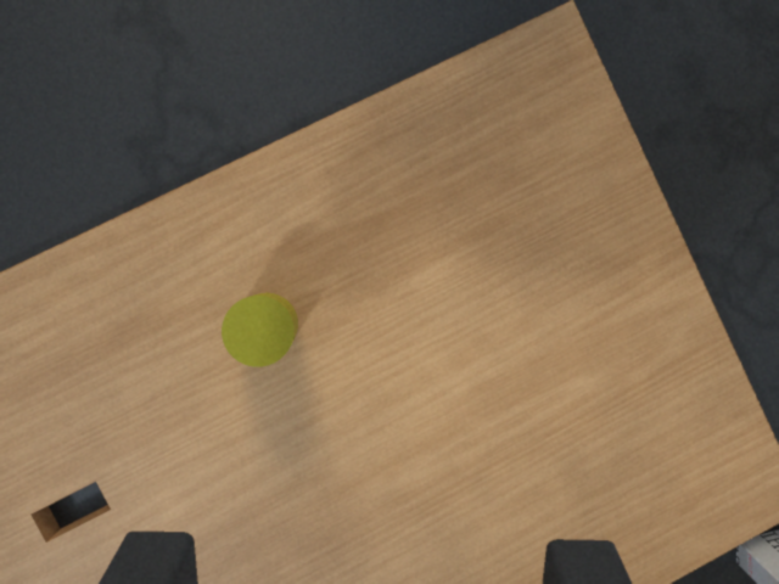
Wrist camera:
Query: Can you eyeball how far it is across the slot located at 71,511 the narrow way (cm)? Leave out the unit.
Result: 0.9
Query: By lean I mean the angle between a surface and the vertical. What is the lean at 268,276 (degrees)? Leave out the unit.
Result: 90
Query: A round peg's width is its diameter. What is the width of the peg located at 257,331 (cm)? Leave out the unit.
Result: 1.7
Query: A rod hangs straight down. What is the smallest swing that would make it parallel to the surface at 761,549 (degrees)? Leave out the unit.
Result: 13
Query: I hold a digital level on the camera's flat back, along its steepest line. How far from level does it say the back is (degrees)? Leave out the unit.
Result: 6
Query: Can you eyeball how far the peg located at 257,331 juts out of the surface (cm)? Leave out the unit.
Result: 2.5
